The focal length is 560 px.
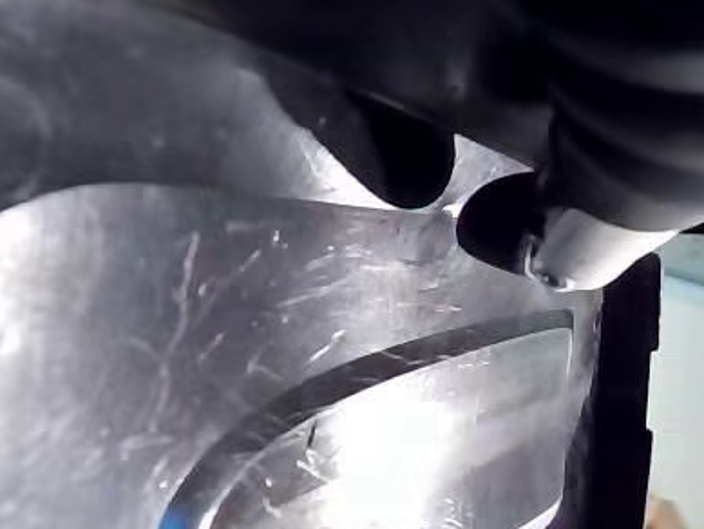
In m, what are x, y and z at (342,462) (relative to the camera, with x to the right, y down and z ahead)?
(-0.002, 0.036, 0.099)

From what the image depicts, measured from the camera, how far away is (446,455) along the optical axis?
0.414 ft

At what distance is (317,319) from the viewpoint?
0.09 metres

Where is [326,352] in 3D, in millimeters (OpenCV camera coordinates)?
(-4, 15, 94)

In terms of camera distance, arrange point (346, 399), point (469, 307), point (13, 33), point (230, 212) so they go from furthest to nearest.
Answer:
point (469, 307) > point (346, 399) > point (230, 212) > point (13, 33)

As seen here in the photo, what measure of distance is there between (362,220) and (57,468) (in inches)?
2.28

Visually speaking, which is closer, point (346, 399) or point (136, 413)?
point (136, 413)

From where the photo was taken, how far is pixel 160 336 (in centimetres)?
7.1

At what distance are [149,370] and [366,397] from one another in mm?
45

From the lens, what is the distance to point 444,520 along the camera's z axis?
13.1cm

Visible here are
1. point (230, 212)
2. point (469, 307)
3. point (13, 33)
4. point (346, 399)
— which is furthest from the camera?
point (469, 307)

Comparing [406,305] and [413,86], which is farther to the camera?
[406,305]

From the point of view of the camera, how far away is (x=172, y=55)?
0.222 ft

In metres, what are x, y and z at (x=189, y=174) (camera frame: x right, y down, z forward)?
(-0.020, -0.011, 0.072)

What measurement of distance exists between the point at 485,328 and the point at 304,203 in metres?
0.06

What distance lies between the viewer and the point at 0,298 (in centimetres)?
5.7

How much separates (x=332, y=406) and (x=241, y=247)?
0.03 metres

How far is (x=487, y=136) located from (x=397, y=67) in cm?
2.1

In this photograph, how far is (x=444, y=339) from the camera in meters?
0.12

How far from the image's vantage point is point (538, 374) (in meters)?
0.15

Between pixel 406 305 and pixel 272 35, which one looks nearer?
pixel 272 35

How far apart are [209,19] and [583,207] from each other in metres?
0.05

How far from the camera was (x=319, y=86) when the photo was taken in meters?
0.08
